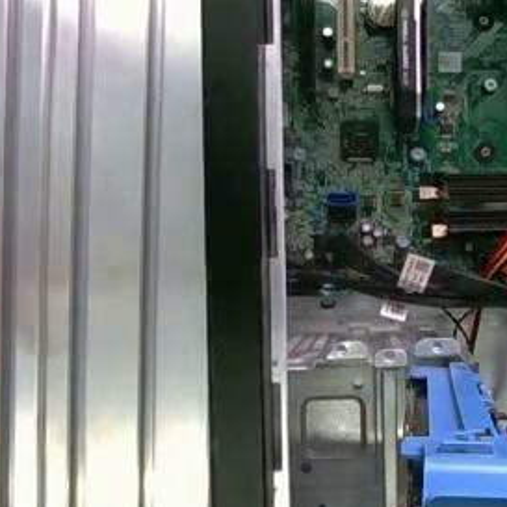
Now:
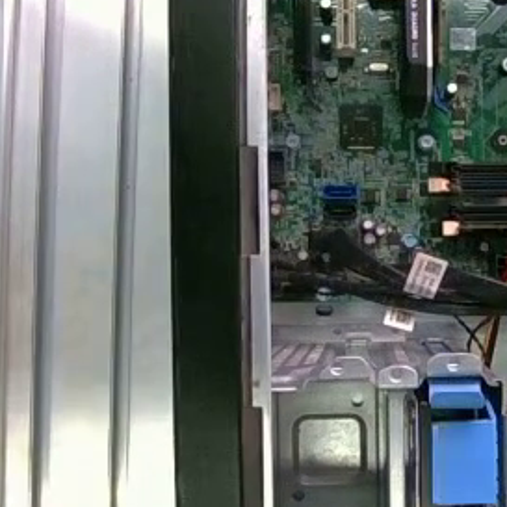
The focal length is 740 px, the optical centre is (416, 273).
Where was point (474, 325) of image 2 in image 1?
[459, 316]
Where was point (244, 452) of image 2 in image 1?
[265, 419]
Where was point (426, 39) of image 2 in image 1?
[415, 68]
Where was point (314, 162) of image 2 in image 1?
[319, 172]
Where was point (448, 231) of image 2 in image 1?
[437, 233]
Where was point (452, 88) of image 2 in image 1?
[440, 106]
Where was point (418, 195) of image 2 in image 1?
[411, 201]
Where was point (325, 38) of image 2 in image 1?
[328, 62]
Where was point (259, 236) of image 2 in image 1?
[276, 243]
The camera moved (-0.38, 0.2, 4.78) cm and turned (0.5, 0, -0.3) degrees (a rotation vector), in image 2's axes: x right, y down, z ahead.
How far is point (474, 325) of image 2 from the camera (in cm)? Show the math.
Same point in image 1: (459, 316)
Lens distortion: small
Corrected for the turn = (459, 316) rotated by (-0.5, 0, 0.3) degrees = (459, 323)
Disparity in x = 459 - 474 = -15 px
Pixels from centre = 459 - 416 = 43 px
Depth = (focal length * move right - pixels from centre * move ahead) / disparity = (740 * (-0.38) - 43 * 4.78) / (-15) = (-281.2 - 205.54) / (-15) = -486.74 / (-15) = 32.4 cm
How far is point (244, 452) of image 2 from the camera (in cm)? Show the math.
Same point in image 1: (265, 419)
Lens distortion: small
Corrected for the turn = (265, 419) rotated by (-0.5, 0, 0.3) degrees = (264, 425)
Disparity in y = 425 - 452 = -27 px
Pixels from centre = 425 - 273 = 152 px
Depth = (focal length * move down - pixels from centre * move ahead) / disparity = (740 * 0.2 - 152 * 4.78) / (-27) = (148 - 726.56) / (-27) = -578.56 / (-27) = 21.4 cm
